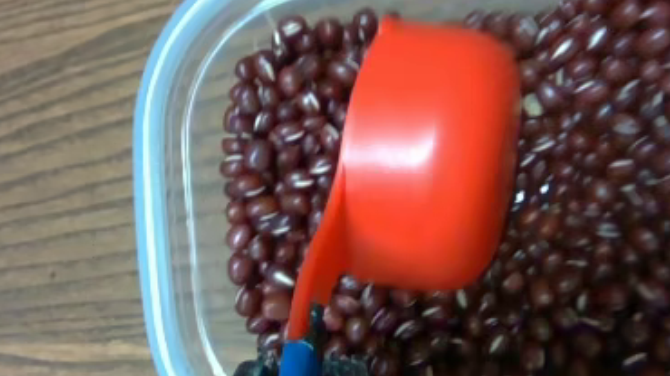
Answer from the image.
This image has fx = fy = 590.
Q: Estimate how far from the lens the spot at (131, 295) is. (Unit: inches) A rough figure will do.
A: 8 in
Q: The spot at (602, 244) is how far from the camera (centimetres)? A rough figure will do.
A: 14 cm
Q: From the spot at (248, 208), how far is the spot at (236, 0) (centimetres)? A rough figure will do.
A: 5 cm
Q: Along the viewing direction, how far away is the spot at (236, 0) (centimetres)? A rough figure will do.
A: 12 cm
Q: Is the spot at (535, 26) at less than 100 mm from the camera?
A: no
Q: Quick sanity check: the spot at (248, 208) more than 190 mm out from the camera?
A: no
